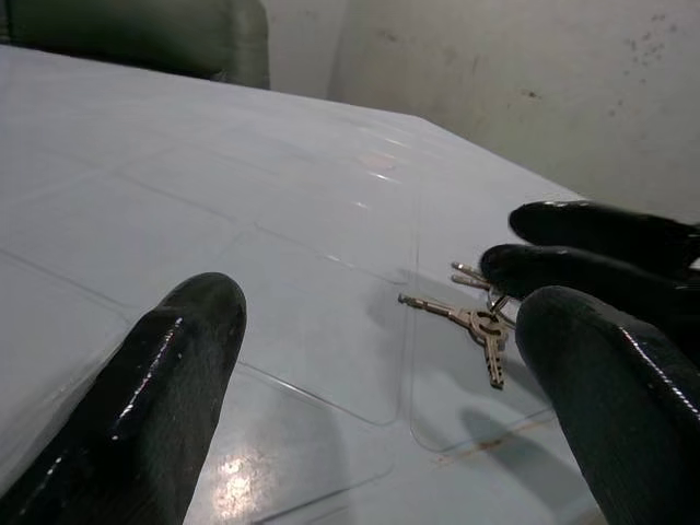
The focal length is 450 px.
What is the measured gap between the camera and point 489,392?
0.189 meters

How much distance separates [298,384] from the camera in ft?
0.538

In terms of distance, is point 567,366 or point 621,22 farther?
point 621,22

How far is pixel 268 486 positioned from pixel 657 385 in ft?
0.335

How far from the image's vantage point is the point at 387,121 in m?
0.785

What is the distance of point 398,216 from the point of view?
35.8 cm

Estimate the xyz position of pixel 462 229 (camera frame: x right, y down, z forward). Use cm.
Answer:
(8.7, -2.8, 36.9)

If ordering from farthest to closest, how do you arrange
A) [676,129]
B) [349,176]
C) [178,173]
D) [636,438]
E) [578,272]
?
[676,129]
[349,176]
[178,173]
[578,272]
[636,438]

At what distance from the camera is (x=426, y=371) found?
19.1 cm

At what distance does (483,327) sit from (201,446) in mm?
176

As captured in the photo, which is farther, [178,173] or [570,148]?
[570,148]

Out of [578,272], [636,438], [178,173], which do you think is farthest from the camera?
[178,173]

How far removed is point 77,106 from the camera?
15.87 inches

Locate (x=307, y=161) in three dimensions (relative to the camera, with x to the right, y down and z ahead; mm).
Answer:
(-48, -98, 433)

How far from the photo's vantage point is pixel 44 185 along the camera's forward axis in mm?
251

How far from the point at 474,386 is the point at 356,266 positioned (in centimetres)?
10.1

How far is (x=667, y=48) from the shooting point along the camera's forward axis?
2.774 feet

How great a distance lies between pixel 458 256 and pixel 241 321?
0.762 feet

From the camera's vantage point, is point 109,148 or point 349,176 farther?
point 349,176

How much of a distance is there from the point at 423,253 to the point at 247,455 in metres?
0.199

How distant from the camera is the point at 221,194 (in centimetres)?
30.6

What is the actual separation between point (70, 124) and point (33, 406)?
30.8 centimetres

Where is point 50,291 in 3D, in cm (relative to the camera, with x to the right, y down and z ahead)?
(-12.0, 1.1, 17.3)
